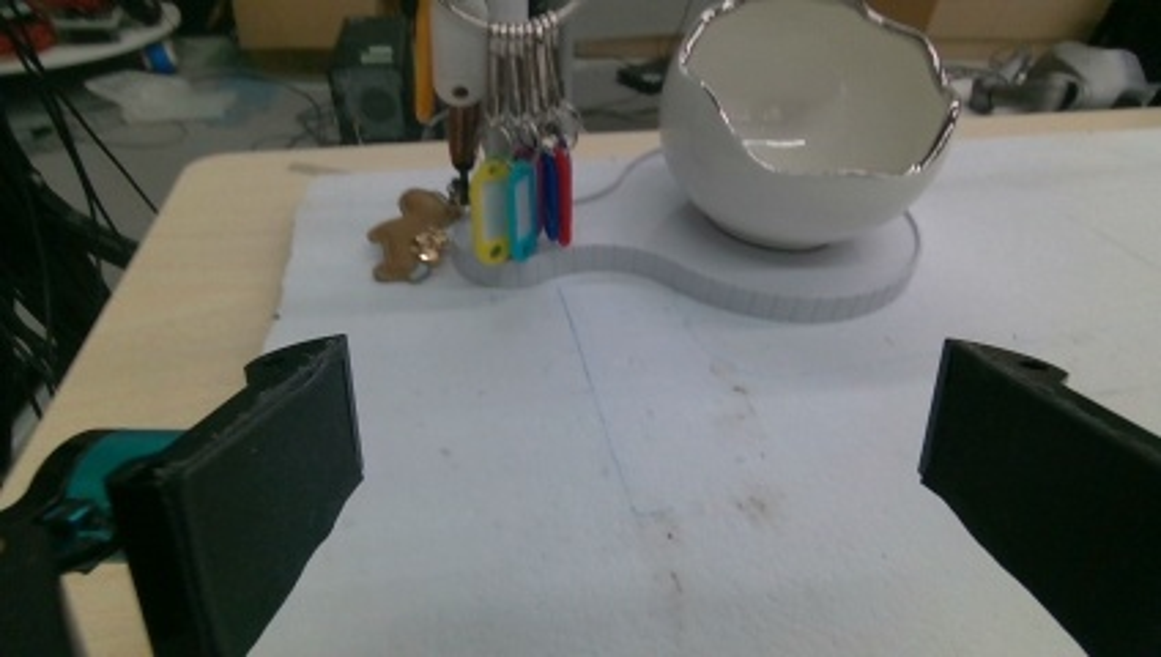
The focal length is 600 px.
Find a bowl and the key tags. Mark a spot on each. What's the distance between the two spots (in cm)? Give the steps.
Bowl: at (806, 130), depth ≈ 33.3 cm
Key tags: at (524, 206), depth ≈ 26.5 cm
Offset in the image plane ≈ 16.2 cm
Depth offset = 33.3 - 26.5 = 6.8 cm
Distance = √(offset in the image plane² + depth offset²) = √(16.2² + 6.8²) = 17.6 cm
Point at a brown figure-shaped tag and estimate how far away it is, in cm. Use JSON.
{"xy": [409, 239], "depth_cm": 29.9}
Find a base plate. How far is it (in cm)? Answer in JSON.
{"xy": [768, 283], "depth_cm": 28.3}
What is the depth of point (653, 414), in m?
0.236
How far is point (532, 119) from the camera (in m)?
0.249
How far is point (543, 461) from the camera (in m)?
0.218
